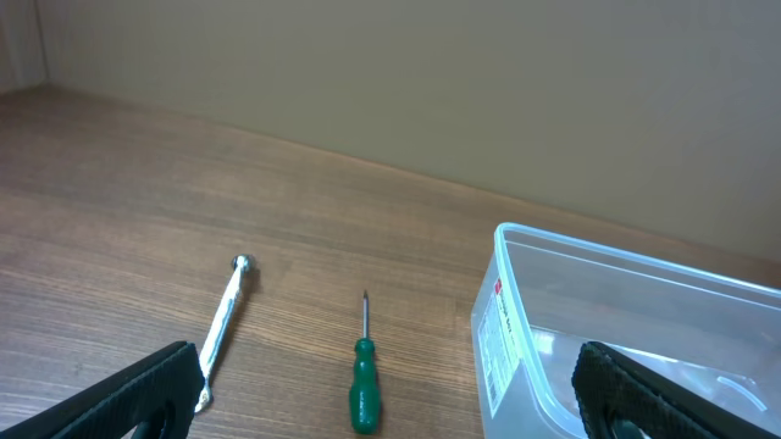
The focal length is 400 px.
A sideways reach starts at the thin metal shaft at (364, 329) and ends at the silver wrench at (242, 261). Which image direction is that, right or left?
(A) left (B) right

A

If the thin metal shaft at (364, 329) stays put and the silver wrench at (242, 261) is nudged sideways toward it, is the silver wrench at (242, 261) nudged right or left?
(A) left (B) right

B

